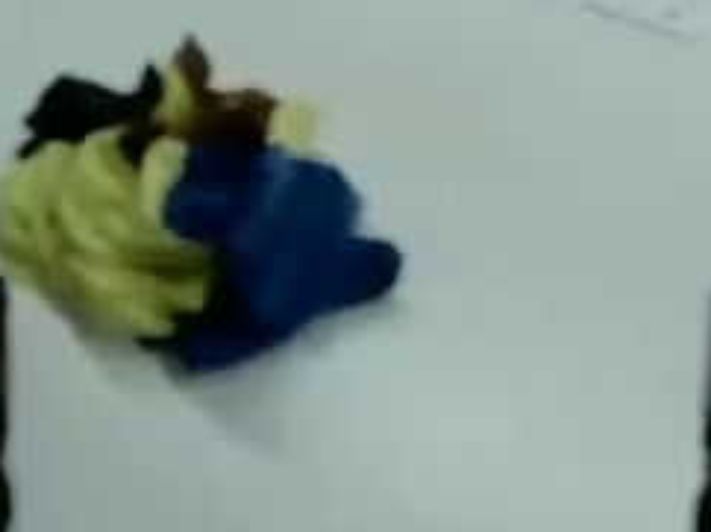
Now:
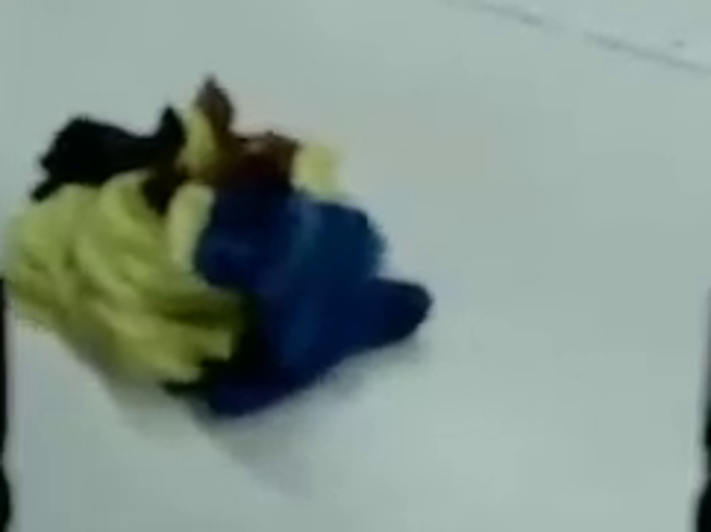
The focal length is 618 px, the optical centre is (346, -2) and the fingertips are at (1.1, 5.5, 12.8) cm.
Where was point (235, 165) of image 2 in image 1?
[211, 120]
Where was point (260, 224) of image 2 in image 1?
[233, 178]
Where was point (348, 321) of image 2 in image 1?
[323, 278]
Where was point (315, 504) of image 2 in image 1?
[291, 465]
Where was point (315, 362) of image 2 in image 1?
[291, 318]
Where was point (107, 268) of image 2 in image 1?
[85, 224]
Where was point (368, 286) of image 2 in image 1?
[346, 244]
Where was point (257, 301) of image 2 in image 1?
[229, 253]
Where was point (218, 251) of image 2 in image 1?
[190, 203]
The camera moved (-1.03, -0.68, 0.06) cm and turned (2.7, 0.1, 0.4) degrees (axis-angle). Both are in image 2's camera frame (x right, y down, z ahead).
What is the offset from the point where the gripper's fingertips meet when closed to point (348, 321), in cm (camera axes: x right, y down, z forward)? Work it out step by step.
In image 1: (323, 278)
Lens distortion: large, but it has little effect on this depth
Corrected for the turn = (323, 278) rotated by (-2.7, -0.1, -0.4) degrees = (323, 314)
Parallax in x = 323 - 348 = -25 px
Pixels from centre = 323 - 346 = -23 px
Depth = (focal length * move right - pixels from centre * move ahead) / parallax = (618 * (-1.03) - (-23) * 0.06) / (-25) = (-636.54 - (-1.38)) / (-25) = -635.16 / (-25) = 25.4 cm
Right of the camera ≈ 0.1 cm
Down from the camera ≈ 14.7 cm
From the fingertips = (right, down, depth) - fingertips = (0.1, 14.7, 25.4) - (1.1, 5.5, 12.8) = (-1.0, 9.2, 12.6) cm
Between the fingers? no
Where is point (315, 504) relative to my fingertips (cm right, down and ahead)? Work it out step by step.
In image 1: (291, 465)
Lens distortion: too large to triangulate
Depth by eye ≈ 18.3 cm
Right of the camera ≈ -1.2 cm
Down from the camera ≈ 19.9 cm
From the fingertips = (right, down, depth) - fingertips = (-1.2, 19.9, 18.3) - (1.1, 5.5, 12.8) = (-2.3, 14.4, 5.5) cm
Between the fingers? no
